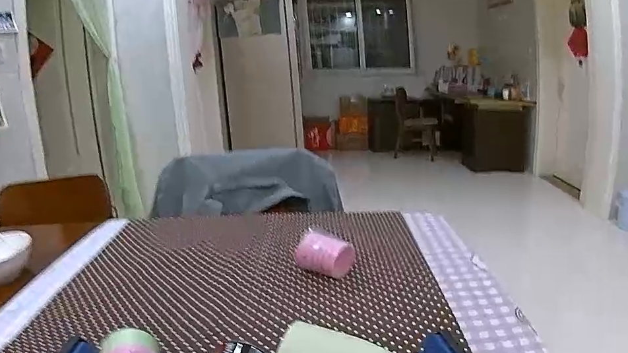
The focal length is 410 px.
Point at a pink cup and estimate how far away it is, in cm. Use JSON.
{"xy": [324, 254], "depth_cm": 57.6}
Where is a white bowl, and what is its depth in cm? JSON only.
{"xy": [6, 263], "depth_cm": 63.4}
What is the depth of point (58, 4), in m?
2.021
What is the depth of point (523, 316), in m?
0.439
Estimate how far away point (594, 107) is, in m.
2.247
